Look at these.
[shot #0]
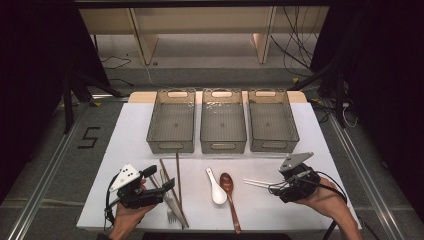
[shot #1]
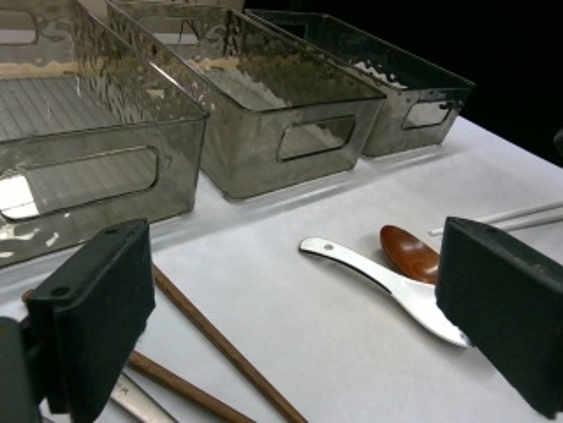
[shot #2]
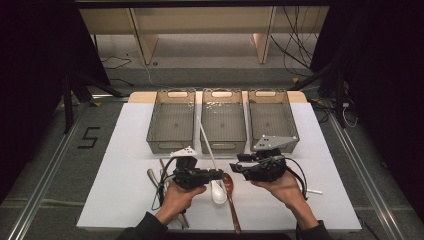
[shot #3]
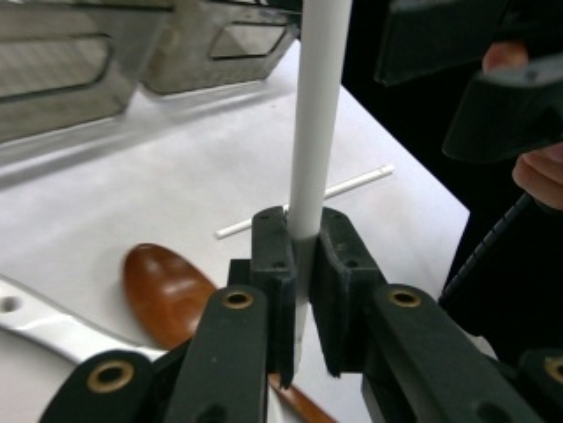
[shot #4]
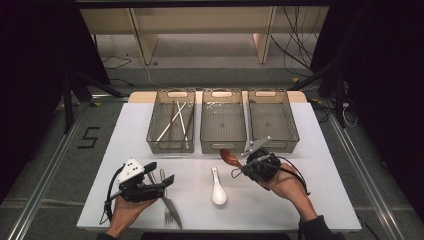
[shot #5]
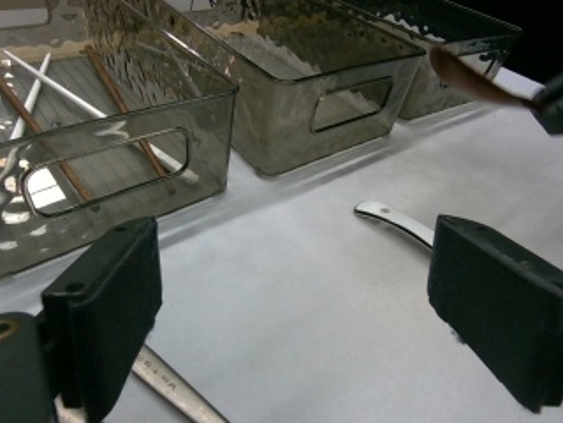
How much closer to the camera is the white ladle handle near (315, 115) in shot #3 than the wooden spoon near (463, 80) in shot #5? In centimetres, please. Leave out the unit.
13.9
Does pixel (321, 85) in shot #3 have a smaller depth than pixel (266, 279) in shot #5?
Yes
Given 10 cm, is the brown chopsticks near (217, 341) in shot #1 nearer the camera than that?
No
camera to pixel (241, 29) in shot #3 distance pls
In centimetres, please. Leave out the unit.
26.6
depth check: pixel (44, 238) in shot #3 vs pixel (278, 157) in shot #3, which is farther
pixel (278, 157) in shot #3
